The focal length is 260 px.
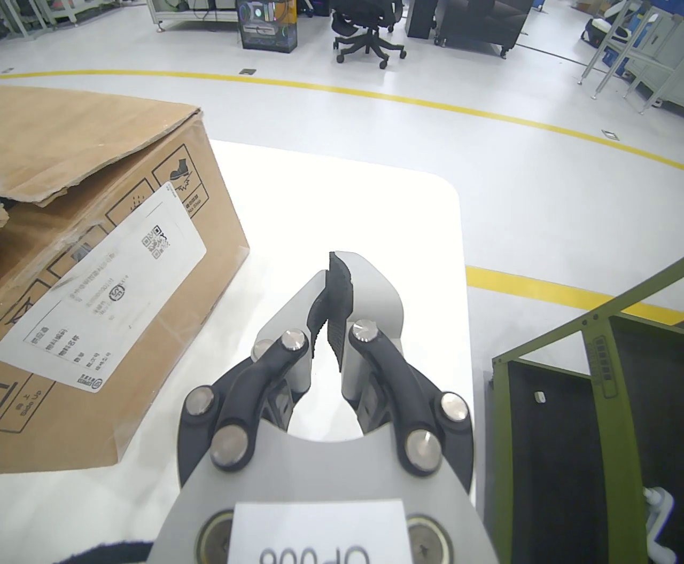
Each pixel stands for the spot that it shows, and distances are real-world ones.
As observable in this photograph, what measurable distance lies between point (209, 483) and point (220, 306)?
0.799 feet

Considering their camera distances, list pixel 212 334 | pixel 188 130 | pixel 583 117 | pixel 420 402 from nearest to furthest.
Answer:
pixel 420 402 < pixel 188 130 < pixel 212 334 < pixel 583 117

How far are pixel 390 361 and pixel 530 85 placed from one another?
3.114 meters

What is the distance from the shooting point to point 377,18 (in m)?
1.881

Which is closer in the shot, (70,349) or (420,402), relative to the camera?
(420,402)

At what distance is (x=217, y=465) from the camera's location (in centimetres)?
5.3

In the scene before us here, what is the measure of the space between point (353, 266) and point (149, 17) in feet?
15.242

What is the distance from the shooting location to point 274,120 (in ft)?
5.186

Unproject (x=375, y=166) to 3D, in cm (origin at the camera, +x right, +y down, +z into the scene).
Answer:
(6.8, -17.0, 40.2)

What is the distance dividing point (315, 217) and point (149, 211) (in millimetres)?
206

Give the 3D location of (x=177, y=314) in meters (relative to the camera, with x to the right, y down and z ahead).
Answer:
(-0.133, 0.035, 0.220)

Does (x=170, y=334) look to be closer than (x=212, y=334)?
Yes

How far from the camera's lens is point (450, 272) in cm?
30.1

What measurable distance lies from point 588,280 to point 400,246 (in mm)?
1238

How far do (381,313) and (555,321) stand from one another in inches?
46.88

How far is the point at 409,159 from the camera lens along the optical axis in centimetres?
141.4

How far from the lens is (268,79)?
1880 millimetres

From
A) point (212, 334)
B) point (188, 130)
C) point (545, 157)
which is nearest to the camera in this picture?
point (188, 130)

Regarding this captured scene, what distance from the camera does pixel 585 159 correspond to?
1.488 meters

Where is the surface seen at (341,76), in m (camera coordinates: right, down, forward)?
(0.078, -1.549, 1.940)

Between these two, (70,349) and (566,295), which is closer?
(70,349)

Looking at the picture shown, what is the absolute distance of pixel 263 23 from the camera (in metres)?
2.056

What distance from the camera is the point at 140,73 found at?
1915 millimetres
